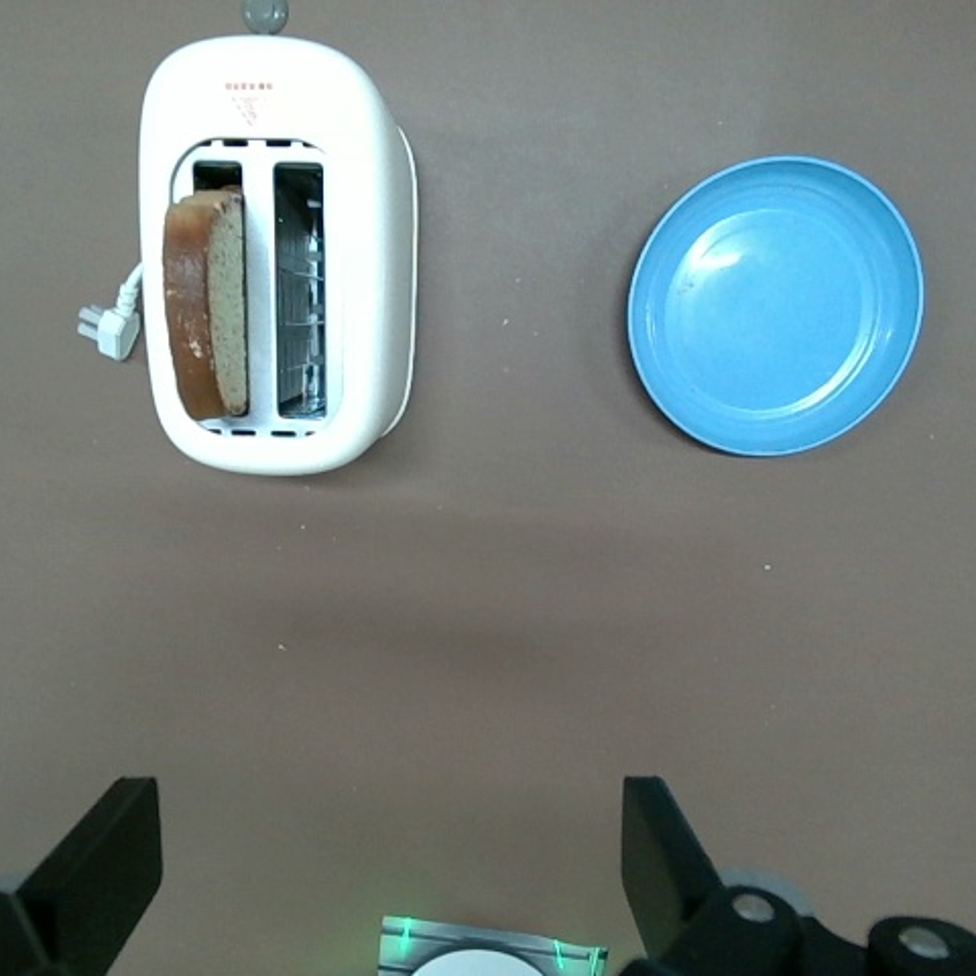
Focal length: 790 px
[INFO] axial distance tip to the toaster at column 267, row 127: 24.2 cm
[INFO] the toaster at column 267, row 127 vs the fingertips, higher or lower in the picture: Higher
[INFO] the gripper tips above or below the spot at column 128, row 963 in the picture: Above
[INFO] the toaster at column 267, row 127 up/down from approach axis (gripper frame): Up by 22.4 cm
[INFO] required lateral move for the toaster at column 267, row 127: Left
